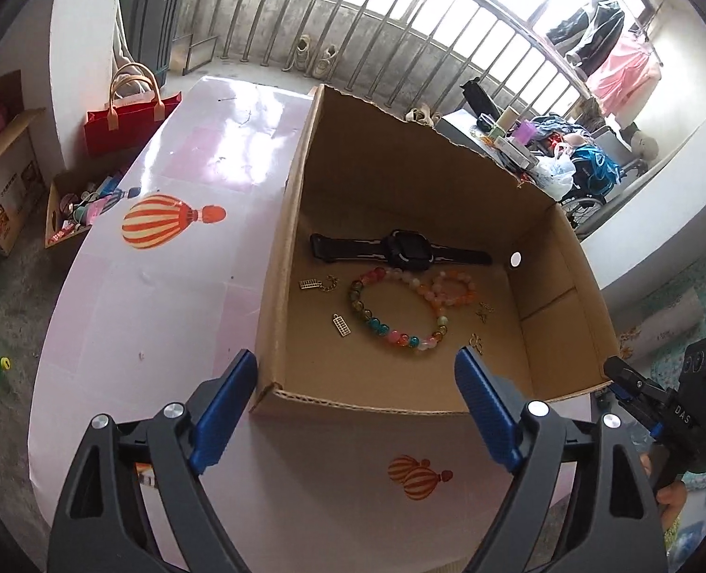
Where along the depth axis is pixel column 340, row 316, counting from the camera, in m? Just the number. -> 0.228
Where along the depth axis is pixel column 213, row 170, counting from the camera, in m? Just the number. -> 0.248
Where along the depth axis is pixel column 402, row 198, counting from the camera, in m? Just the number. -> 0.287
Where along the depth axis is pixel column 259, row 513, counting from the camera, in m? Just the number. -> 0.135
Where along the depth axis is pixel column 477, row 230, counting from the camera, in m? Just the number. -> 0.320
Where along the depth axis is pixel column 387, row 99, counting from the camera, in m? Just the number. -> 1.656
